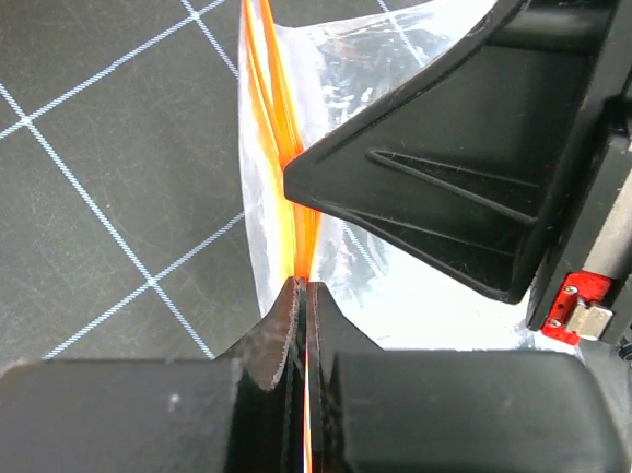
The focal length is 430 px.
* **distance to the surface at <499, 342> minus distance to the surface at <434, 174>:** 17.2 centimeters
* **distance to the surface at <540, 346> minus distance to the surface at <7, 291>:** 6.2 centimeters
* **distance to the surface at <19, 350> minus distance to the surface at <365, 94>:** -4.3 centimeters
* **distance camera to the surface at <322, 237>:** 25.8 centimeters
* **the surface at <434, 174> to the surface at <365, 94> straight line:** 17.2 centimeters
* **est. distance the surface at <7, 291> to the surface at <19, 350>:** 3.2 centimeters
